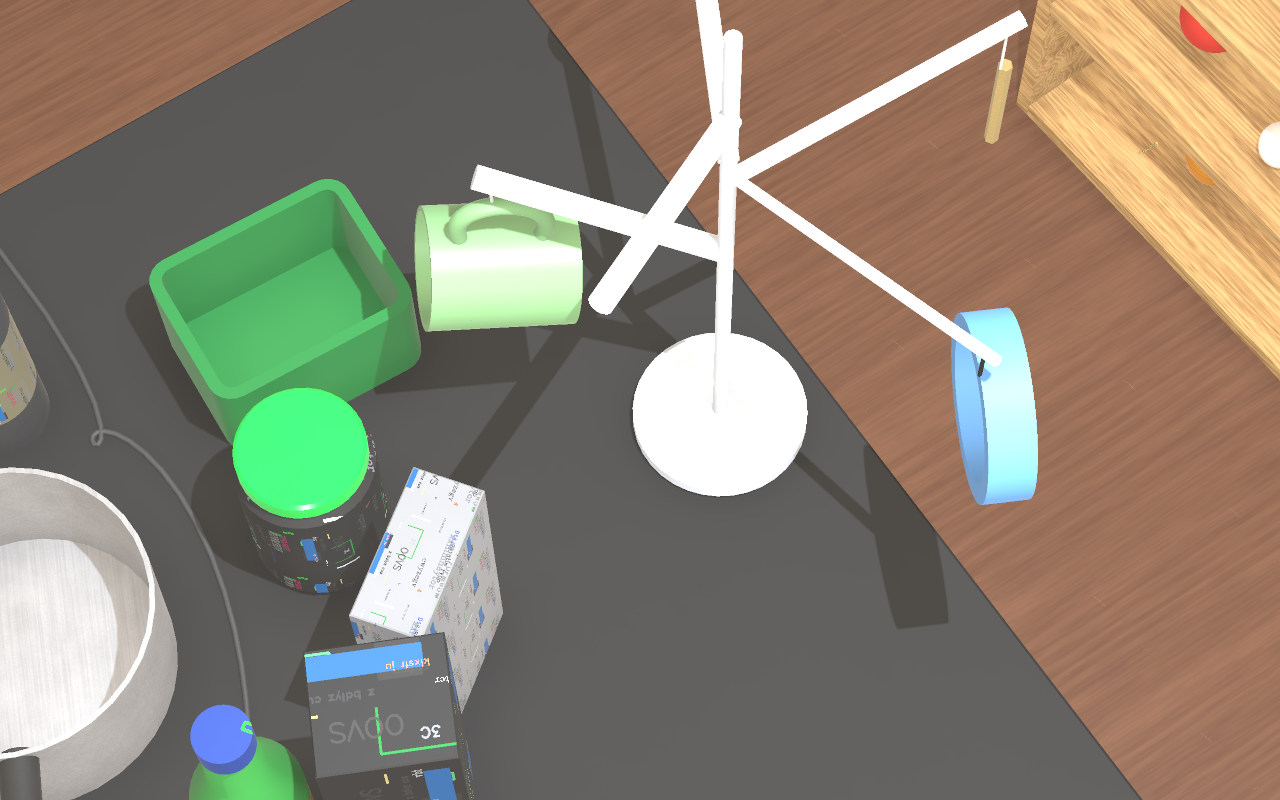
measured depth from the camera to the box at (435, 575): 1.47m
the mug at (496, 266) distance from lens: 1.54m
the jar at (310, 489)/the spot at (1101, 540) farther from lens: The spot at (1101, 540)
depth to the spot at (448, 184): 1.78m
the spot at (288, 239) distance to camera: 1.72m
